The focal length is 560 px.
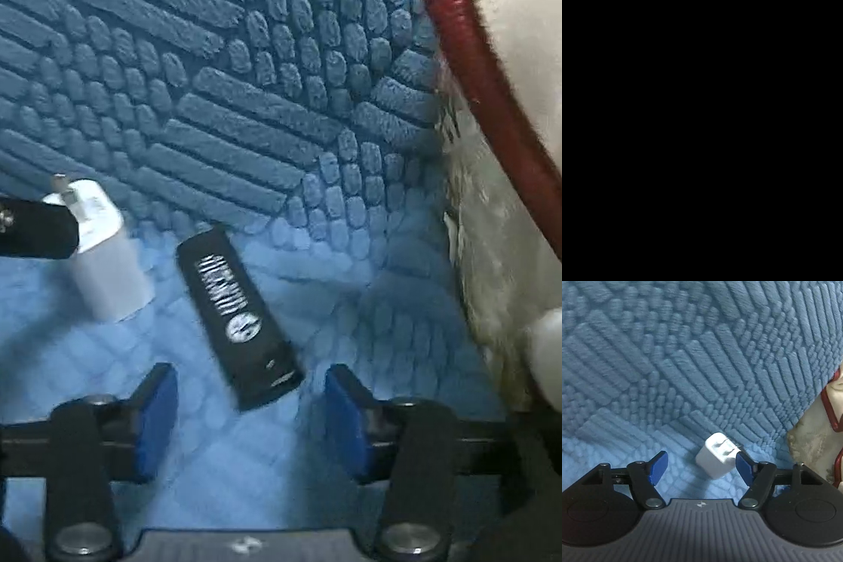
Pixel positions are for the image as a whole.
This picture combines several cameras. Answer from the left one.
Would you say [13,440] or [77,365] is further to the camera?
[77,365]

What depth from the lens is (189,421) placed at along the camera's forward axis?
190 millimetres

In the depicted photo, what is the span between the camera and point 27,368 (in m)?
0.212

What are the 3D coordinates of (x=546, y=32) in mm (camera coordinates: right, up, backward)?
(56, 50, -100)

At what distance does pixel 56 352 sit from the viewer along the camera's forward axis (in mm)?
216

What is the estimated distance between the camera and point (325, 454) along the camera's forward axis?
0.177 metres

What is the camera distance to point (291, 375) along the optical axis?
191 millimetres

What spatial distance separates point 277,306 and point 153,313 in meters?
0.051

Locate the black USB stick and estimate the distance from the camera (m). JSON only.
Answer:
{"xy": [240, 317], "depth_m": 0.208}

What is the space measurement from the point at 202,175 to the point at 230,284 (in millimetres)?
47

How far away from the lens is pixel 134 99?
206mm

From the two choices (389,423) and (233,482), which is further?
(233,482)

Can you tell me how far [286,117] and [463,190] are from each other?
7.2 cm

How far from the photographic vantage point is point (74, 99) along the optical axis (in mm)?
206

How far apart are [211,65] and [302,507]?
0.157 m

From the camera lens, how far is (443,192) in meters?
0.222

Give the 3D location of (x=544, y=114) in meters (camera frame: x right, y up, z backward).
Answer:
(0.058, 0.035, -0.110)

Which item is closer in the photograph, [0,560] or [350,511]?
[0,560]
